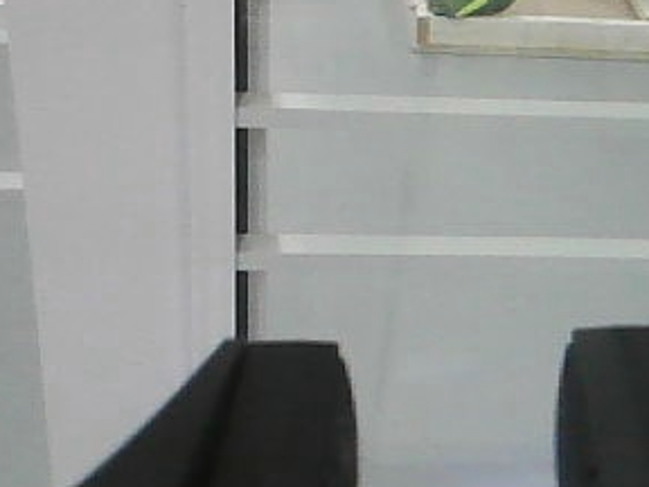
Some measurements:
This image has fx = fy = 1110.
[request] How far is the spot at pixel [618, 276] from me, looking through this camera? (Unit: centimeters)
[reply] About 47 centimeters
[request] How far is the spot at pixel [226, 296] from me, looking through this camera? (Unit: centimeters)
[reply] About 45 centimeters
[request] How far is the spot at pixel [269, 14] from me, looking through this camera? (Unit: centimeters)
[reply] About 41 centimeters
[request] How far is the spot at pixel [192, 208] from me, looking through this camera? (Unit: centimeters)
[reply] About 43 centimeters
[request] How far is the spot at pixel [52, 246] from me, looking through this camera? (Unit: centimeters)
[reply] About 44 centimeters
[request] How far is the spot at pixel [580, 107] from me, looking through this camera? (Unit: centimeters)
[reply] About 42 centimeters
